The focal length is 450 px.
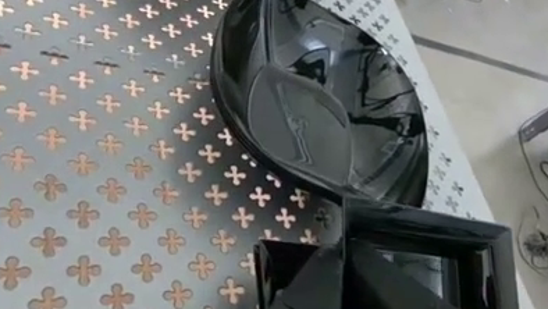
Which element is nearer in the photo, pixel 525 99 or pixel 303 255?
pixel 303 255

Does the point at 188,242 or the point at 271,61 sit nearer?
the point at 188,242

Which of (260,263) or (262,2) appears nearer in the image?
(260,263)

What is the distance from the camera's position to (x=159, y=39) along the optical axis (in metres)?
0.17

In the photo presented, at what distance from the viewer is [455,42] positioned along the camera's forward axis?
2.67 m

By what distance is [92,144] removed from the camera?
0.449 ft

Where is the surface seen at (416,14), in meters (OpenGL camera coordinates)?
(0.832, 0.810, -2.628)

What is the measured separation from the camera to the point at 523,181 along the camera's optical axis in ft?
7.13

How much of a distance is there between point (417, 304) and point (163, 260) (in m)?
0.08

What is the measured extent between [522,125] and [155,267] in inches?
109.25

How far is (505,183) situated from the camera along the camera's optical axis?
6.853ft

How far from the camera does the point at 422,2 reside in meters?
2.76

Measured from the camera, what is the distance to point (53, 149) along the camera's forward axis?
5.13 inches

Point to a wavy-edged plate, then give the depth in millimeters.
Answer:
(315, 106), 157 millimeters

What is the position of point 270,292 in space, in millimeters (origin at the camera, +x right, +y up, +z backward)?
(-1, -37, -117)

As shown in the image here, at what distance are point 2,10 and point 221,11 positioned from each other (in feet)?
0.27

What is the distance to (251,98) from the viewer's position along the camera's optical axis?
143mm

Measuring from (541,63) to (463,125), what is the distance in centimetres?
141.1
